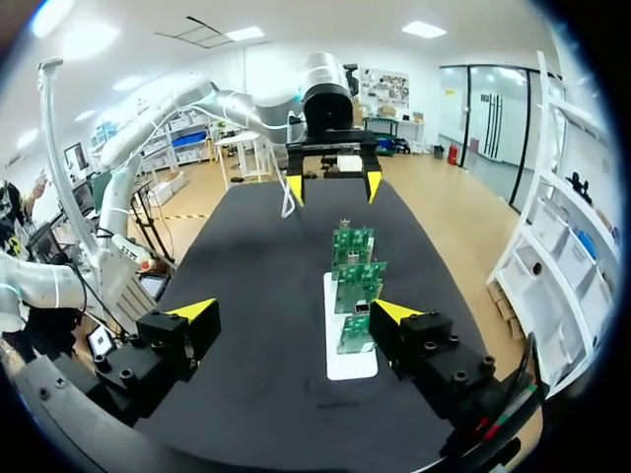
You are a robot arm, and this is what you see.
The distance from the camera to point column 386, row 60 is 293 cm.
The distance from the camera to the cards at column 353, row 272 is 26 cm.
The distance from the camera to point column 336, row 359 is 28 cm.
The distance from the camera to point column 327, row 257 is 48 cm.
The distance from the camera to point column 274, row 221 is 62 cm.
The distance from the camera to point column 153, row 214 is 238 cm.
